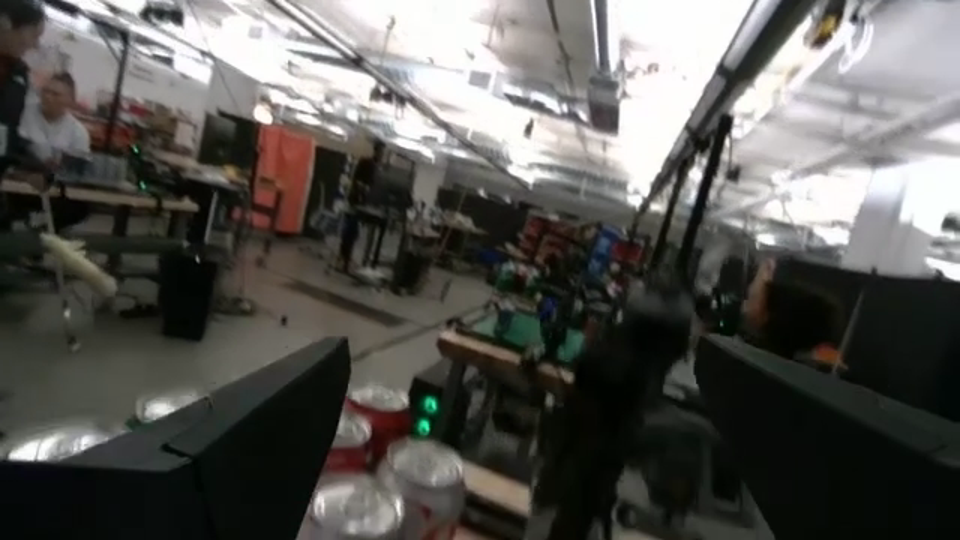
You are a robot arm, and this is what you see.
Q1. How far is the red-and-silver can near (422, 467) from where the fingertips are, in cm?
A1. 24.3

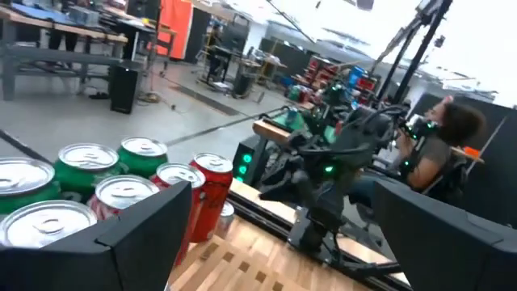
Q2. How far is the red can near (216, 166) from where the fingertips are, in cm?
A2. 25.2

